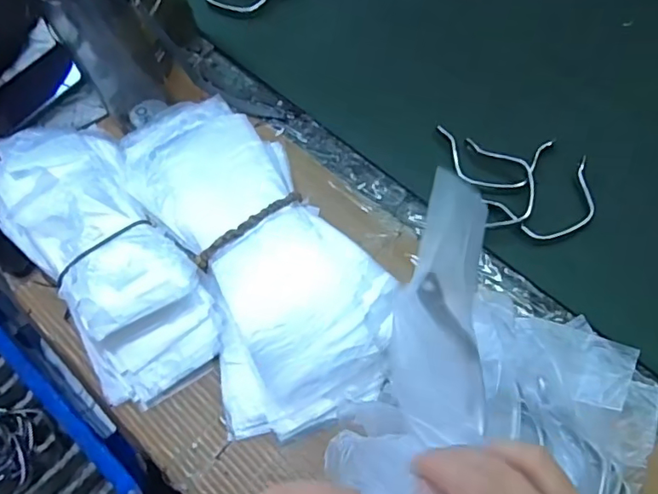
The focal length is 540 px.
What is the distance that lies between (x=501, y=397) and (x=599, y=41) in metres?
0.469

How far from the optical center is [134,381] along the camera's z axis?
49.8 centimetres

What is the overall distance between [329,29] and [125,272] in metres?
0.422

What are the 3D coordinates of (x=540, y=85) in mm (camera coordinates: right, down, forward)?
(261, -199, 649)

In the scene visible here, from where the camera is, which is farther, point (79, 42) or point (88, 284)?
point (79, 42)

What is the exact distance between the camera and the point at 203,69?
0.670m

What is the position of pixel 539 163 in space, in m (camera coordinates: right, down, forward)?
(0.230, -0.091, 0.574)

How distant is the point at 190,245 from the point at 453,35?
17.70 inches

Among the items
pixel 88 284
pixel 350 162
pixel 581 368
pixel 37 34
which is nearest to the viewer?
pixel 581 368

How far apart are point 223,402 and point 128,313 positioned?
115 millimetres

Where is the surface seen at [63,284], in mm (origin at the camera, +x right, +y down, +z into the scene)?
(-246, 35, 513)

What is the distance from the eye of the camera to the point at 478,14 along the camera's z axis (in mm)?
697

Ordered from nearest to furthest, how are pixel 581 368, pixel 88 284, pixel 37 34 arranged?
pixel 581 368
pixel 88 284
pixel 37 34

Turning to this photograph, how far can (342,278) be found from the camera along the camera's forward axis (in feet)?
1.595

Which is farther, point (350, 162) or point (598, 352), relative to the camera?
point (350, 162)

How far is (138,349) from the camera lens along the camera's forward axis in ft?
1.635

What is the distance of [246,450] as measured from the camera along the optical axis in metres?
0.477

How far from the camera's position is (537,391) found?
0.395 meters

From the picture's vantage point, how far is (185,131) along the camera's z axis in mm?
573

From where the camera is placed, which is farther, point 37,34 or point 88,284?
point 37,34

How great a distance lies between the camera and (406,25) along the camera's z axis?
0.718 m

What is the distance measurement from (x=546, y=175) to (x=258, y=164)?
30.4 centimetres

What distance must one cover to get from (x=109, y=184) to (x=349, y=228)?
24.7 centimetres
